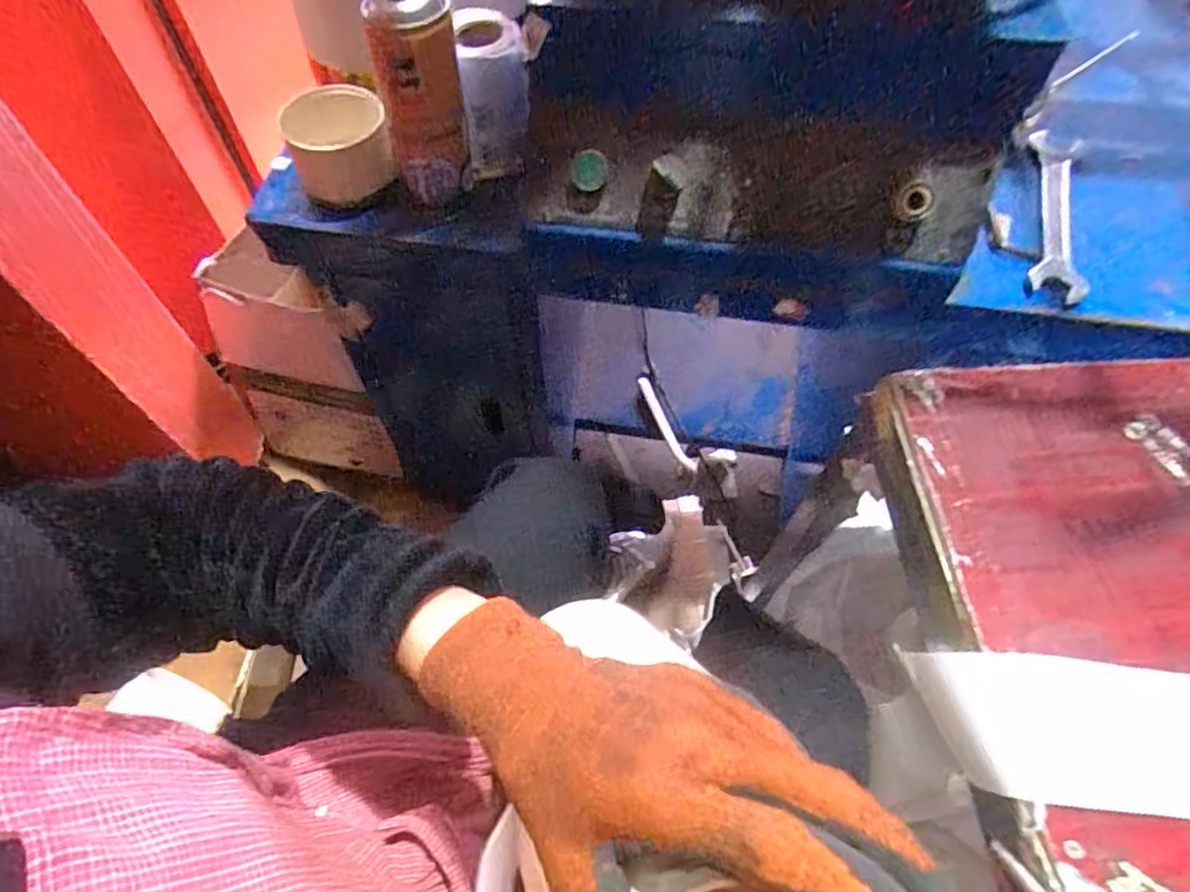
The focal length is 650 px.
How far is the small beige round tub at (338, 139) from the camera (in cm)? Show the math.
Edge pixels: (338, 84), (338, 210)
Real size across the view ≈ 11.0 cm
Apparent size = 210 - 84 = 126 px
Depth = focal length × real size / apparent size = 650 × 11.0 / 126 = 56.7 cm
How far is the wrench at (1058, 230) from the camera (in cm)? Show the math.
Edge pixels: (1059, 148), (1060, 309)
Real size across the view ≈ 13.5 cm
Apparent size = √((1060 - 1059)² + (309 - 148)²) = 161 px
Depth = focal length × real size / apparent size = 650 × 13.5 / 161 = 54.5 cm
